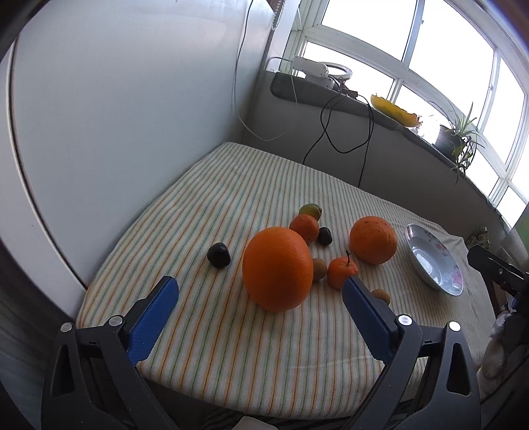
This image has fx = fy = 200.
- If the gripper is at the image centre, which way, right or left, must it move in the image to get away from the white flowered plate at pixel [427, 247]?
a) right
b) left
- b
- Someone facing the camera is told to glance toward the white flowered plate at pixel [427, 247]. With 12 o'clock straight ahead, should they glance nearer 3 o'clock or 9 o'clock?
a) 9 o'clock
b) 3 o'clock
- a
